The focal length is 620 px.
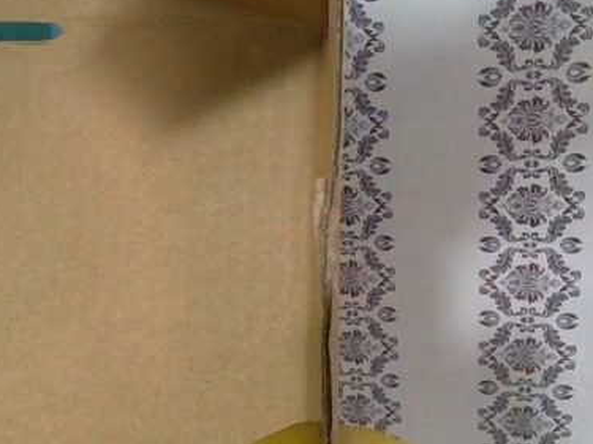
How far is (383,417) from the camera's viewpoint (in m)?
0.515

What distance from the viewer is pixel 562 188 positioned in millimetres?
419

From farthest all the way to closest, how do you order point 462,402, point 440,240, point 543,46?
point 462,402 → point 440,240 → point 543,46

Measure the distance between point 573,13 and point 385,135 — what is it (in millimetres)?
143

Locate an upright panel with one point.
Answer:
(97, 248)

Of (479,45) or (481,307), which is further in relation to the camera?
(481,307)

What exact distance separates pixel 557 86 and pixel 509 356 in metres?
0.203

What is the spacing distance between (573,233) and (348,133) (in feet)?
0.565

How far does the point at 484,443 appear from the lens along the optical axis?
1.631 feet

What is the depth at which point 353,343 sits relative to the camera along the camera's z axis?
50.0 centimetres

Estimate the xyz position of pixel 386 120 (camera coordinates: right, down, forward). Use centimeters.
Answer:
(6.4, -7.1, 43.8)

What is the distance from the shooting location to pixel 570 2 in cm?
38.2

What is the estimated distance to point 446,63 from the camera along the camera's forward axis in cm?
41.4

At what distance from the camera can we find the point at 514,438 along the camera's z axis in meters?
0.488

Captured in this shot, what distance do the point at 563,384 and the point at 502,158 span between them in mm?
182

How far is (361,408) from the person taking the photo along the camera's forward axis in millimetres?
518

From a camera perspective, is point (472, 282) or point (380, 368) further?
point (380, 368)

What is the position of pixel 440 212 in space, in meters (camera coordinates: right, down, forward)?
(0.104, -0.007, 0.448)
